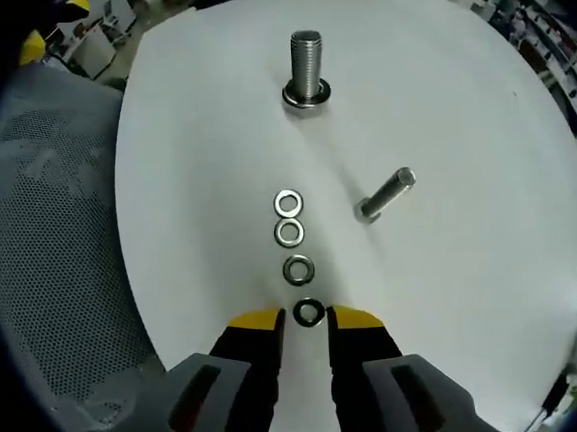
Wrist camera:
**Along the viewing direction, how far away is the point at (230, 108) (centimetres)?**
16.1 centimetres

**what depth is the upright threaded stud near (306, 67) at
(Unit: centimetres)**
11.2 centimetres

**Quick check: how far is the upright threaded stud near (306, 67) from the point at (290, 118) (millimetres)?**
48 millimetres

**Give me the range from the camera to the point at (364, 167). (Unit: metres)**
0.142 metres

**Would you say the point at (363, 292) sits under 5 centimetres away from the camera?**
nope

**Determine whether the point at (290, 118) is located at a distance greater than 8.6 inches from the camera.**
nope

